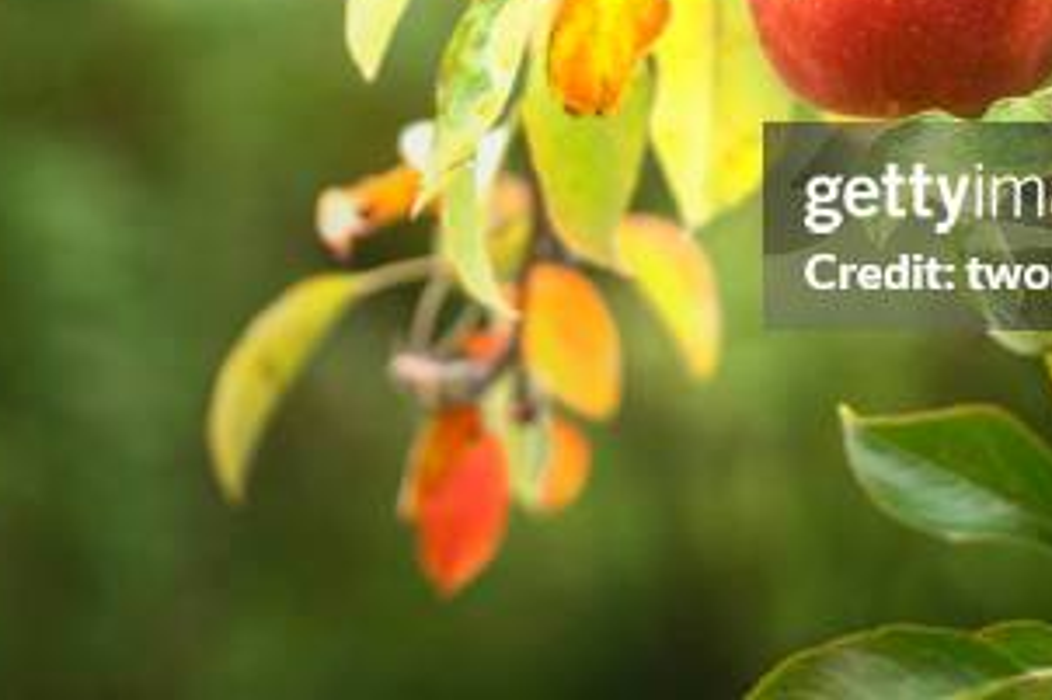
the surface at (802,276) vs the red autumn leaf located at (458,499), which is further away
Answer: The red autumn leaf located at (458,499).
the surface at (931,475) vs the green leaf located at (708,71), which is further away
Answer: The green leaf located at (708,71).
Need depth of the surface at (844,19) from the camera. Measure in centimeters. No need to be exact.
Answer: 70 cm.
